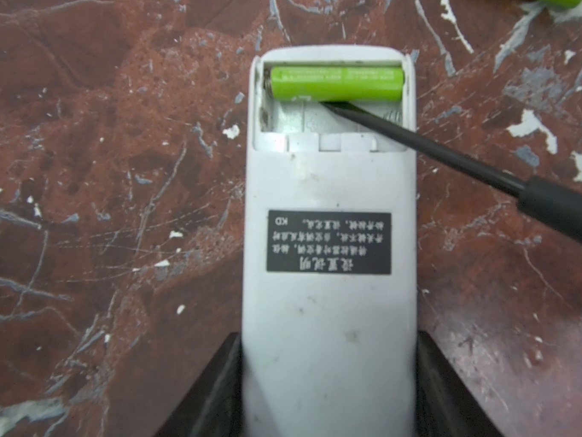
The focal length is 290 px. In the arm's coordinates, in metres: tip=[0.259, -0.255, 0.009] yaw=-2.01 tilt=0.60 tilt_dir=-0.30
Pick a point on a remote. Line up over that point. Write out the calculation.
Remote: at (328, 312)
Going straight down, the gripper lands at: (331, 356)
Gap right in the image ≈ 0.001 m
Gap up in the image ≈ 0.016 m
Image right, in the arm's axes = (cos(yaw), sin(yaw)) = (cos(-2.01), sin(-2.01)) = (-0.425, -0.905)
Image up, in the arm's axes = (-sin(yaw), cos(yaw)) = (0.905, -0.425)
Move = gap right * image right + gap up * image up = 0.001 * (-0.425, -0.905) + 0.016 * (0.905, -0.425) = (0.014, -0.008) m
New position = tip + move = (0.259, -0.255) + (0.014, -0.008) = (0.273, -0.263) m
Distance to move = sqrt(0.014^2 + (-0.008)^2) = 0.016 m
Lined up before moving (within 0.02 m)? 0.016 < 0.02, so yes
